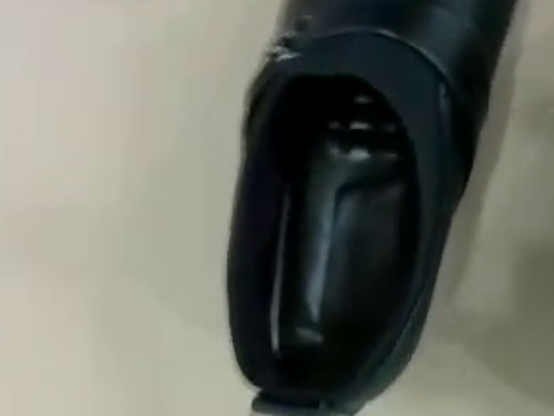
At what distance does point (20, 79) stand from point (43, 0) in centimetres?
4.2

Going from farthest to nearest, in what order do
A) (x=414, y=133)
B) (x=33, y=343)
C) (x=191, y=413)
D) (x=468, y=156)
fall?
(x=33, y=343) → (x=191, y=413) → (x=468, y=156) → (x=414, y=133)

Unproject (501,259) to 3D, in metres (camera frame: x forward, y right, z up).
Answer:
(0.281, 0.093, -0.021)

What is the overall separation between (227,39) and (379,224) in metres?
0.11

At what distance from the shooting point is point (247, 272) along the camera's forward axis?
22.7 cm

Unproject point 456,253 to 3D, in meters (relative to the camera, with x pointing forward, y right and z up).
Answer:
(0.287, 0.075, -0.019)

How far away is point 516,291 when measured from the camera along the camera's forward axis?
0.28m

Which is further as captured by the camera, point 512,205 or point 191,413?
point 191,413

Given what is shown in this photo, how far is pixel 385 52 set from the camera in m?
0.20

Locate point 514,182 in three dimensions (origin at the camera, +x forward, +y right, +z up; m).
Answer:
(0.278, 0.097, 0.012)

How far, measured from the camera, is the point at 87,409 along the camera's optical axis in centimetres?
34.8

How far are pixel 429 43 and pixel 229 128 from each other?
5.07 inches

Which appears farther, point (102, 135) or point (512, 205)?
point (102, 135)

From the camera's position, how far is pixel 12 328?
1.176ft

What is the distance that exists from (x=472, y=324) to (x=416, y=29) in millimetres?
138

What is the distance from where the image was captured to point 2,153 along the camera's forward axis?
0.35 meters

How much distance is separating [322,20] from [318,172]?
62mm

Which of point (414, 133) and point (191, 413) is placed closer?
point (414, 133)

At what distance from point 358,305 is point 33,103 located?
0.20 metres

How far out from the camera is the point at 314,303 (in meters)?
0.26

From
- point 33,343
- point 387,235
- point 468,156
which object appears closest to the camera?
point 468,156

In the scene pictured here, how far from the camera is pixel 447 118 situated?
20.3 centimetres

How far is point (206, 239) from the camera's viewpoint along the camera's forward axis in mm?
320
